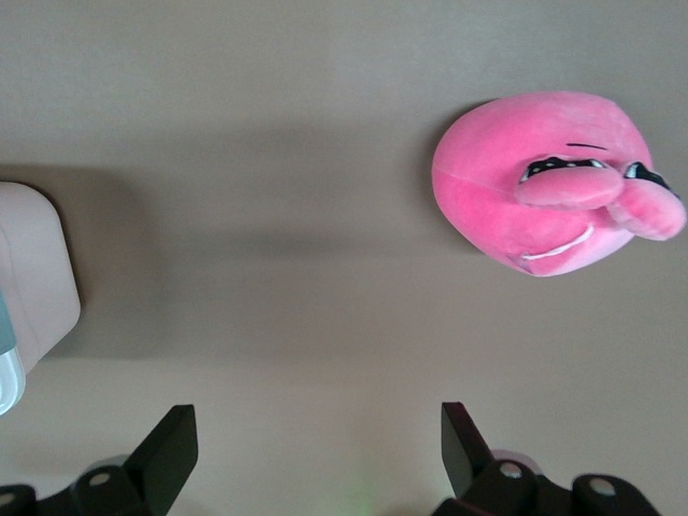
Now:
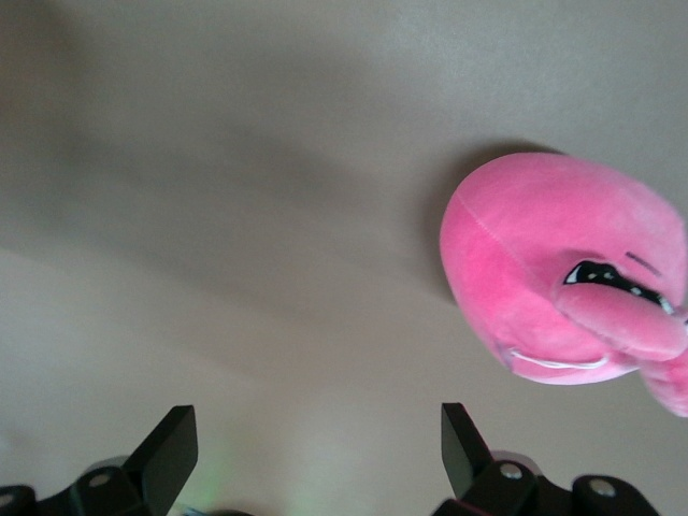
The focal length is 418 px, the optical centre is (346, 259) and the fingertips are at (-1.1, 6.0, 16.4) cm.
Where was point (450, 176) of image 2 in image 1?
[426, 155]
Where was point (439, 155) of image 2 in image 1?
[411, 145]
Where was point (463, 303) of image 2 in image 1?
[474, 240]
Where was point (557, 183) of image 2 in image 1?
[493, 121]
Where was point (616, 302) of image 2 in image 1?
[553, 177]
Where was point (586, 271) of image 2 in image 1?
[531, 168]
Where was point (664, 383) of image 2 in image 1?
[631, 220]
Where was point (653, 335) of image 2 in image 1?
[585, 186]
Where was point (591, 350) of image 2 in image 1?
[578, 225]
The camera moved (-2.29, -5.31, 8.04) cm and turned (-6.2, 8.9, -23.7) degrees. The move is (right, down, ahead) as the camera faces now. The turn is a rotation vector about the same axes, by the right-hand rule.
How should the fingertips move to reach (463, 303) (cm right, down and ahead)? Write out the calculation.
Same point in image 1: (474, 240)
Lens distortion: small
With the camera's turn undone = (474, 240) rotated by (6.2, -8.9, 23.7) degrees = (414, 236)
Shift in y = 236 - 303 = -67 px
Pixels from centre = 236 - 259 = -23 px
Depth = (focal length * move down - pixels from centre * move ahead) / shift = (418 * (-5.31) - (-23) * 8.04) / (-67) = (-2219.58 - (-184.92)) / (-67) = -2034.66 / (-67) = 30.4 cm
Right of the camera = (x - centre x) * depth / focal length = (463 - 346) * 30.4 / 418 = 8.5 cm
Down from the camera = (y - centre y) * depth / focal length = (303 - 259) * 30.4 / 418 = 3.2 cm
Offset = (right, down, depth) - fingertips = (8.5, 3.2, 30.4) - (-1.1, 6.0, 16.4) = (9.6, -2.8, 14.0) cm
Between the fingers? no
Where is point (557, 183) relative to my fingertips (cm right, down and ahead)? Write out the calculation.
Same point in image 1: (493, 121)
Lens distortion: small
With the camera's turn undone = (493, 121) rotated by (6.2, -8.9, 23.7) degrees = (479, 136)
Shift in x = 479 - 557 = -78 px
Pixels from centre = 479 - 346 = 133 px
Depth = (focal length * move right - pixels from centre * move ahead) / shift = (418 * (-2.29) - 133 * 8.04) / (-78) = (-957.22 - 1069.32) / (-78) = -2026.54 / (-78) = 26.0 cm
Right of the camera ≈ 13.3 cm
Down from the camera ≈ -4.8 cm
Offset = (right, down, depth) - fingertips = (13.3, -4.8, 26.0) - (-1.1, 6.0, 16.4) = (14.4, -10.8, 9.6) cm
Between the fingers? no
